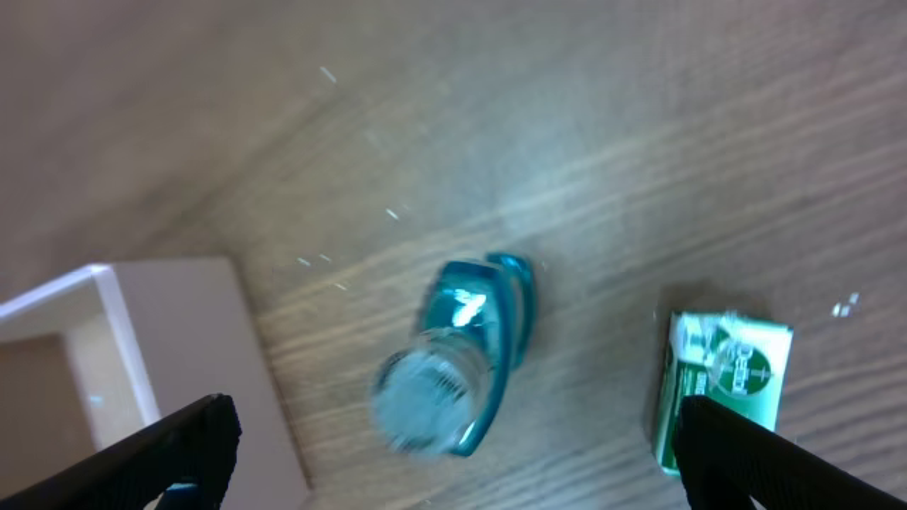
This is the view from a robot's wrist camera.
Q: Teleop check — nudging the hand 3in forward, would it still be short of the blue Listerine bottle?
A: no
